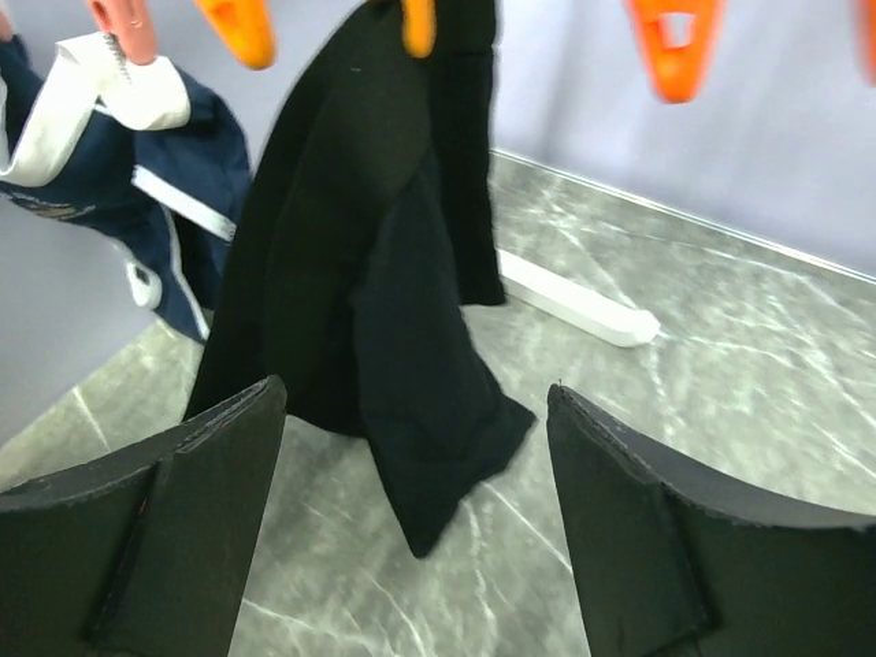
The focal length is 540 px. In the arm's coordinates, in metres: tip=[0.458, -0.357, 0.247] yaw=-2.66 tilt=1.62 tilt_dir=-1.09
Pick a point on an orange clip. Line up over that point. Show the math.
Orange clip: at (676, 67)
Where the gripper would land: (418, 619)
Error right in the picture ≈ 0.065 m
Error up in the picture ≈ 0.053 m
Picture right, in the arm's axes = (cos(yaw), sin(yaw)) = (cos(-2.66), sin(-2.66)) = (-0.886, -0.463)
Picture up, in the arm's axes = (-sin(yaw), cos(yaw)) = (0.463, -0.886)
Move = error right × picture right + error up × picture up = 0.065 × (-0.886, -0.463) + 0.053 × (0.463, -0.886) = (-0.033, -0.077) m
Goal = tip + move = (0.458, -0.357) + (-0.033, -0.077) = (0.425, -0.434) m
Distance to move = √((-0.033)² + (-0.077)²) = 0.084 m
Lined up before the move (within 0.02 m)? 0.084 ≥ 0.02, so no
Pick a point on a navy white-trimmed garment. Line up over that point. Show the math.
Navy white-trimmed garment: at (156, 133)
Where the gripper would land: (418, 619)
Error right in the picture ≈ -0.119 m
Error up in the picture ≈ 0.132 m
Picture right, in the arm's axes = (cos(yaw), sin(yaw)) = (cos(-2.66), sin(-2.66)) = (-0.886, -0.463)
Picture up, in the arm's axes = (-sin(yaw), cos(yaw)) = (0.463, -0.886)
Move = error right × picture right + error up × picture up = -0.119 × (-0.886, -0.463) + 0.132 × (0.463, -0.886) = (0.167, -0.062) m
Goal = tip + move = (0.458, -0.357) + (0.167, -0.062) = (0.625, -0.419) m
Distance to move = √(0.167² + (-0.062)²) = 0.178 m
Lined up before the move (within 0.02 m)? 0.178 ≥ 0.02, so no
